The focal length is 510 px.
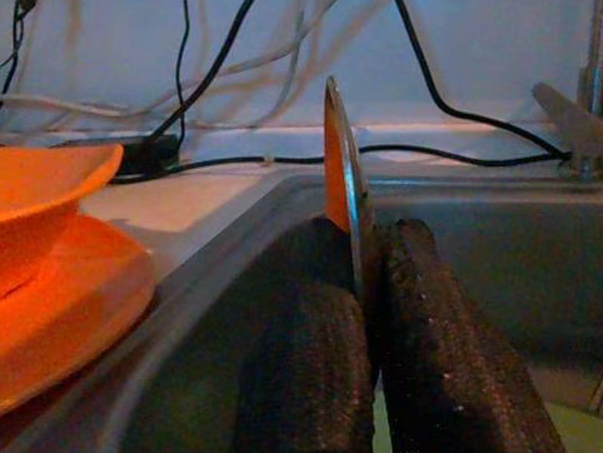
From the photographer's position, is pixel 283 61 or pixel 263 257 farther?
pixel 283 61

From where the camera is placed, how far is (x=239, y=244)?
0.339 meters

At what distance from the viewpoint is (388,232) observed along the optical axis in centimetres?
8.6

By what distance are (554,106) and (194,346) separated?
0.317m

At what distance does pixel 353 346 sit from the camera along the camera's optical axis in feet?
0.211

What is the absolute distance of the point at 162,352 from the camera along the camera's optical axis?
23.0 centimetres

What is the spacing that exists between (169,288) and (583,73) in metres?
0.362

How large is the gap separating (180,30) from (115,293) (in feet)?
1.153

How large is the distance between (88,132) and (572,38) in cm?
52.0

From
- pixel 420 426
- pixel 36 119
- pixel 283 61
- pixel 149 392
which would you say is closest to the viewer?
pixel 420 426

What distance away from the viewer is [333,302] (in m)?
0.069

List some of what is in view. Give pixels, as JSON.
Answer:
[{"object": "orange spoon", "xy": [339, 168]}]

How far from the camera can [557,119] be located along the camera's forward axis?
1.244 feet

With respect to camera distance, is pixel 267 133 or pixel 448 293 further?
pixel 267 133

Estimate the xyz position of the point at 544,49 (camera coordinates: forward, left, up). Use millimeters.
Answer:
(420, -215, 156)

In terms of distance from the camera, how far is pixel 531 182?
0.406 m

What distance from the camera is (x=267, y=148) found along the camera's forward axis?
53.1 cm

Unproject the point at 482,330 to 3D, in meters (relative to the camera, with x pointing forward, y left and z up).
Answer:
(0.066, -0.024, -0.014)
